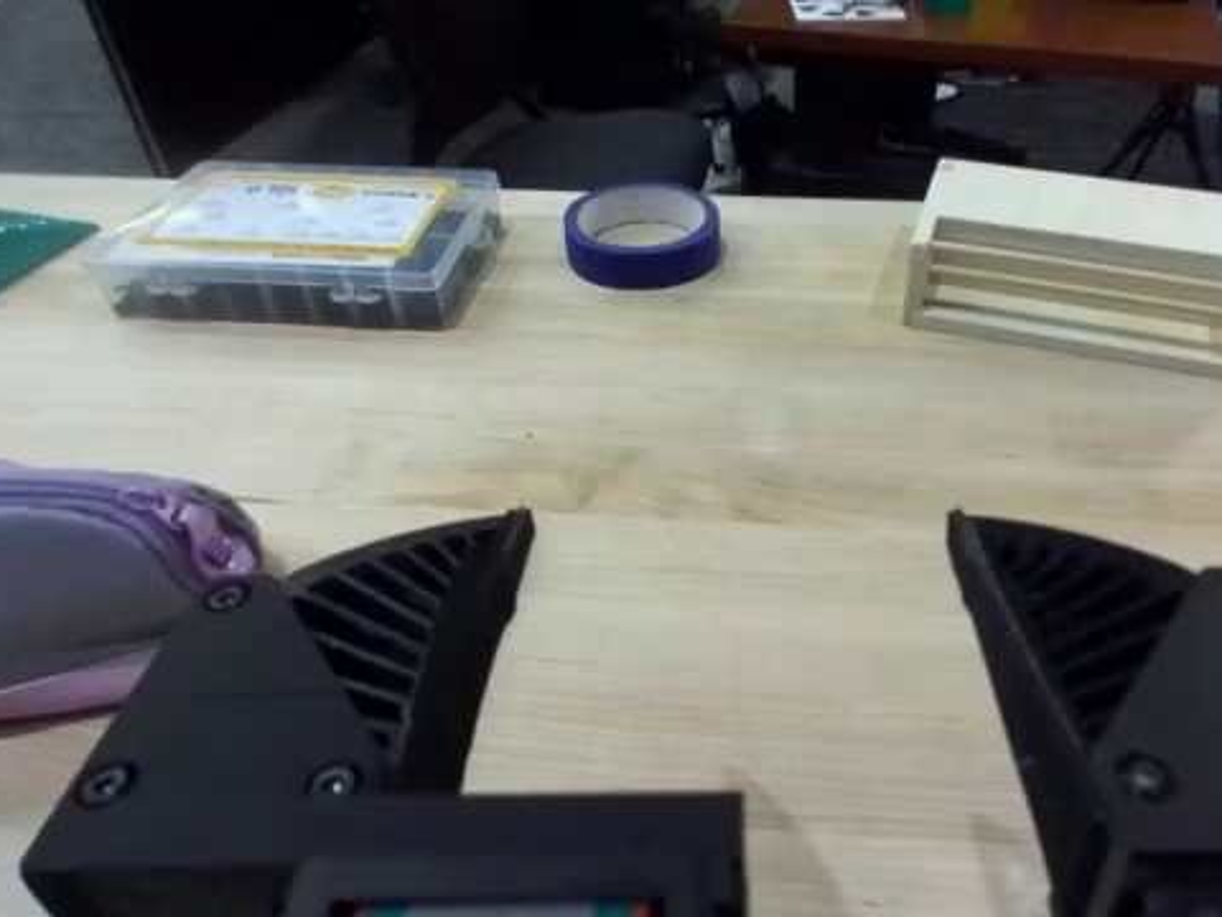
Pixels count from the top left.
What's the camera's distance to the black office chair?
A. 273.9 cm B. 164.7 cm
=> B
